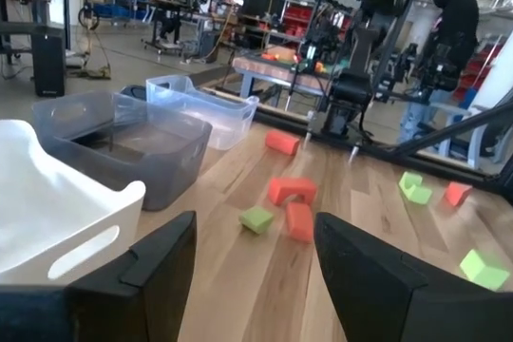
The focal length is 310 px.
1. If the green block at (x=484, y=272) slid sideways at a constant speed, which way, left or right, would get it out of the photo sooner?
right
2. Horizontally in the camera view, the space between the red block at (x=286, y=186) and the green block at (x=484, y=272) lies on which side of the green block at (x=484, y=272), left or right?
left
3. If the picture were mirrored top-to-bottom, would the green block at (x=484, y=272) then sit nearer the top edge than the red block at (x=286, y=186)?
yes
